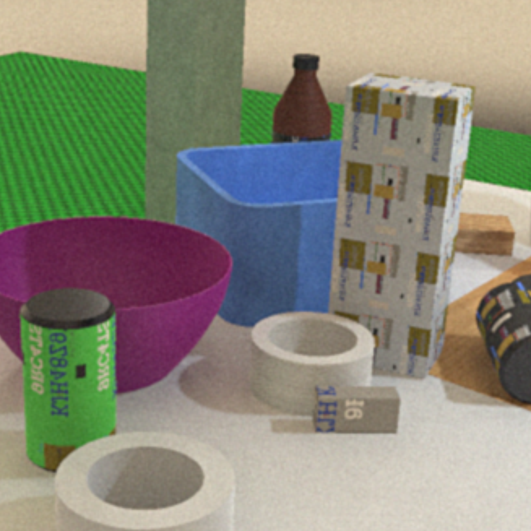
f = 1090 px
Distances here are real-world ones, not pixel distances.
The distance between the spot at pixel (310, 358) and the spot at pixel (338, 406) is 0.05 metres.
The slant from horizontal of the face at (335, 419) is 90 deg.
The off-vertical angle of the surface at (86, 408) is 0 deg.
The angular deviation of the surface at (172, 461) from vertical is 0 deg.
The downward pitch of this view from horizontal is 21 deg.
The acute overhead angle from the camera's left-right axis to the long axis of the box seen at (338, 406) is 4 deg.
